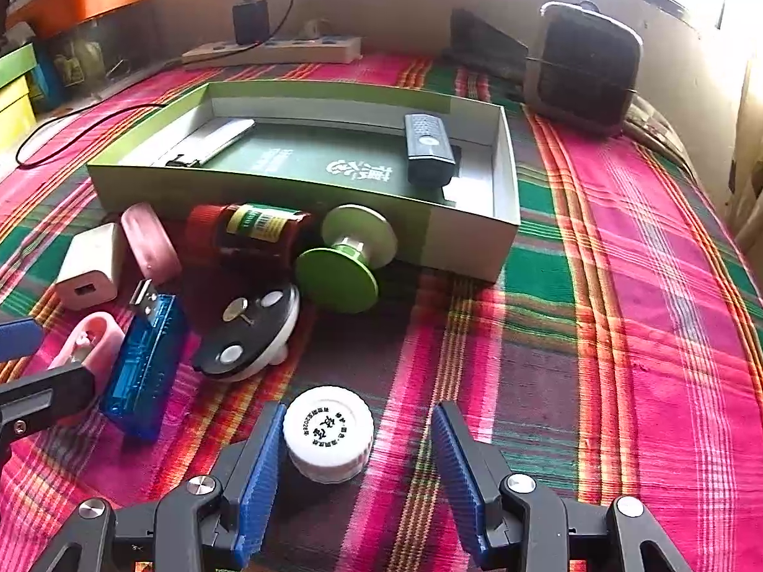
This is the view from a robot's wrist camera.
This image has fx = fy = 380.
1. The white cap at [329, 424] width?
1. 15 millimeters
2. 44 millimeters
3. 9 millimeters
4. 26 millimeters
4.
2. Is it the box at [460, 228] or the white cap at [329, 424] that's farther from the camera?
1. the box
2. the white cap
1.
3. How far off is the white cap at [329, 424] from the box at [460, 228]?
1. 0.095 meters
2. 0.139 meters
1.
